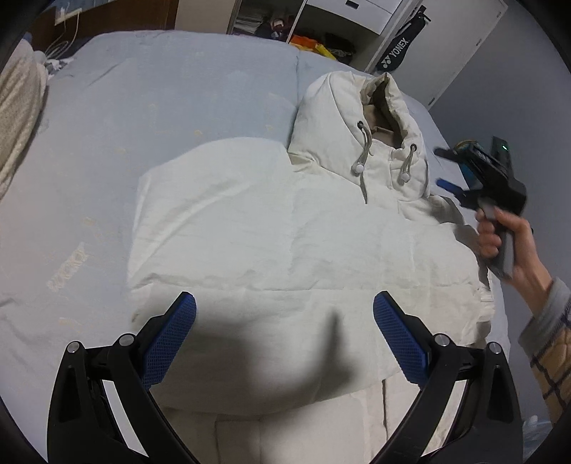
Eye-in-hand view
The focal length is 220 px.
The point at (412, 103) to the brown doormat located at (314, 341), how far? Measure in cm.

No brown doormat in view.

At which pixel can you see a bed, and how far away, in cm?

(160, 106), 28 cm

